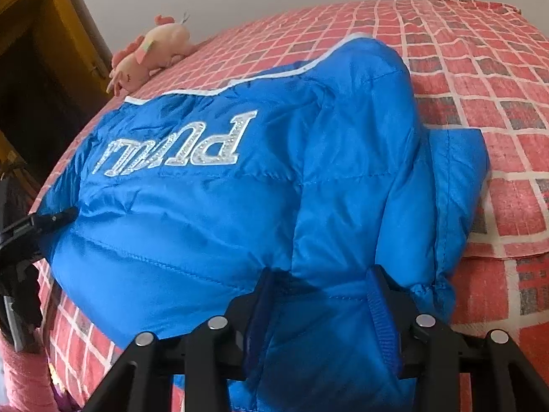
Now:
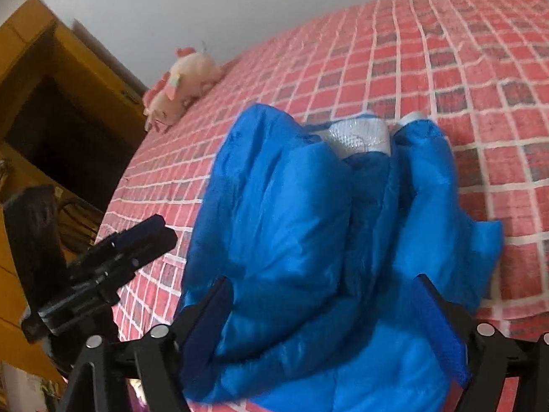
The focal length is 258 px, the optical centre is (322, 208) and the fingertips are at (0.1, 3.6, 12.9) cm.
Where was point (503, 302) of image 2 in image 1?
[502, 238]
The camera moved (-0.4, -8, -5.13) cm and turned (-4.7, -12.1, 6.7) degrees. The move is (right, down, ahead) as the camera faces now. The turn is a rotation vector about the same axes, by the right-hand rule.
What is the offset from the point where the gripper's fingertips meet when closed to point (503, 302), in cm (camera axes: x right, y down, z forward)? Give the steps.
Match in image 1: (502, 238)
Lens distortion: too large to triangulate
Depth by eye ≈ 15.5 cm
Right of the camera ≈ 14.2 cm
Down from the camera ≈ 7.4 cm
From the fingertips = (right, down, depth) - fingertips = (14.2, 7.4, 15.5) - (0.1, 3.6, 12.9) = (14.1, 3.8, 2.6) cm
Would the fingertips close on that exact spot? no
